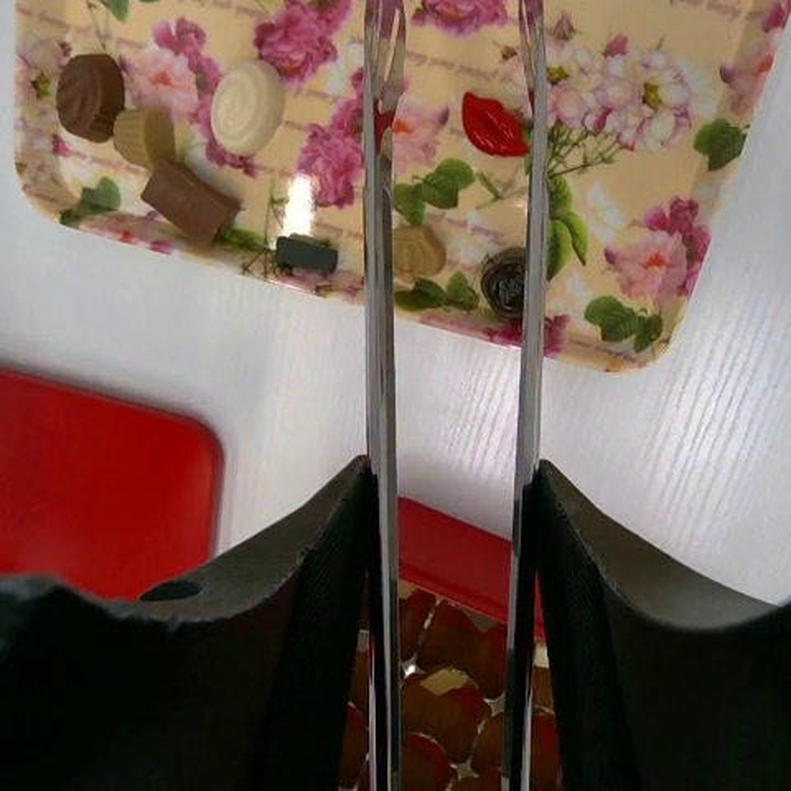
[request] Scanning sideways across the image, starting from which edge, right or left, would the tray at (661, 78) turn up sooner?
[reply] Right
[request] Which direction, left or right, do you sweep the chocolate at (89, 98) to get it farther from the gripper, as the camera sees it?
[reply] Left
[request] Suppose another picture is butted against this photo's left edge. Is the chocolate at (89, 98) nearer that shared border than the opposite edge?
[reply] Yes
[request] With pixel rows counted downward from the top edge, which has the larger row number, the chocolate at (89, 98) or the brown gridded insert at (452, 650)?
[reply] The brown gridded insert
